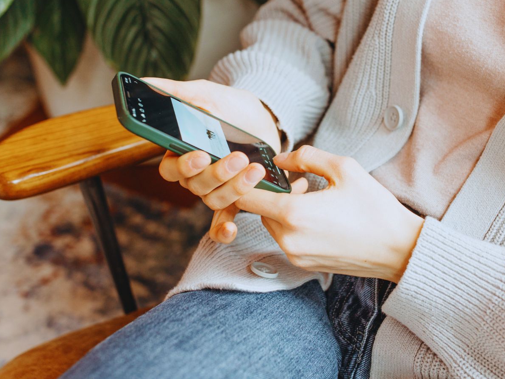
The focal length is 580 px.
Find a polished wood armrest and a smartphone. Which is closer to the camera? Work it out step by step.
Polished wood armrest: pixel (62, 154), depth ≈ 47.2 cm
Smartphone: pixel (190, 128), depth ≈ 41.4 cm
Depths: 41.4 < 47.2
Closer to the camera: smartphone
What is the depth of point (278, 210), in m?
0.398
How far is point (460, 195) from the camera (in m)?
0.452
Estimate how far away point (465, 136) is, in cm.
47.6
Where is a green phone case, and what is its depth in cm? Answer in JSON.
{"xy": [167, 137], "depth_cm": 38.1}
